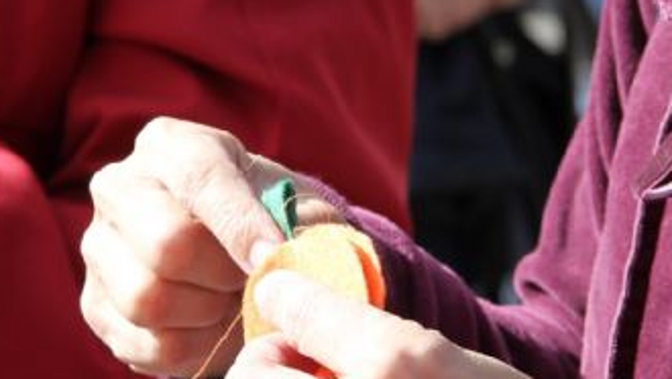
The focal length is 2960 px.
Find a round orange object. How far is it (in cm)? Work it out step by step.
Position in the image: (320, 265)
Opposite edges: (245, 294), (375, 251)
Span in the image = √((375 − 245)² + (294 − 251)²) = 137 px
True span ≈ 5.0 cm
Depth = focal length × true span / span in the image = 2960 × 5.0 / 137 = 108.0 cm
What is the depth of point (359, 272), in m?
1.065
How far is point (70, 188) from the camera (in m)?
1.406
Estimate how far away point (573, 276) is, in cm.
133.9
